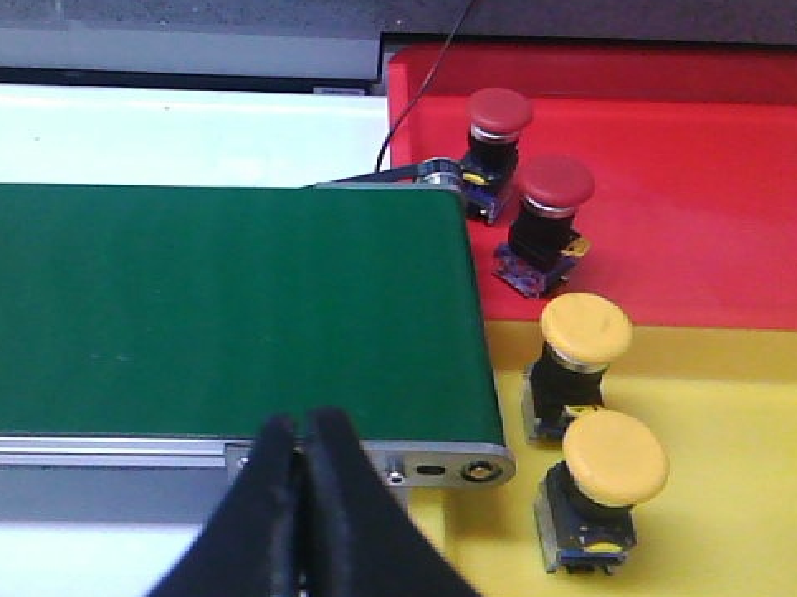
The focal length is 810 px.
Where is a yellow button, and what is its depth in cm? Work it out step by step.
Pixel: (615, 458)
Opposite edges: (592, 412), (637, 502)
Size in pixels = √((637 − 592)² + (502 − 412)²) = 101 px
True size ≈ 3.6 cm
Distance = focal length × true size / size in pixels = 810 × 3.6 / 101 = 28.9 cm
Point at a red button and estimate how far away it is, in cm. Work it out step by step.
Pixel: (498, 111)
Opposite edges: (468, 111), (531, 111)
Size in pixels = 531 − 468 = 63 px
True size ≈ 3.4 cm
Distance = focal length × true size / size in pixels = 810 × 3.4 / 63 = 43.7 cm
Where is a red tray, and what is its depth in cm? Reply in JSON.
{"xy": [708, 144], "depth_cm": 55.3}
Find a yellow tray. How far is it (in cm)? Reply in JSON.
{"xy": [726, 579], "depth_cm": 34.8}
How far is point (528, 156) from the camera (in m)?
0.546
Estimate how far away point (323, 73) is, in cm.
59.9
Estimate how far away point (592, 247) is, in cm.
48.4
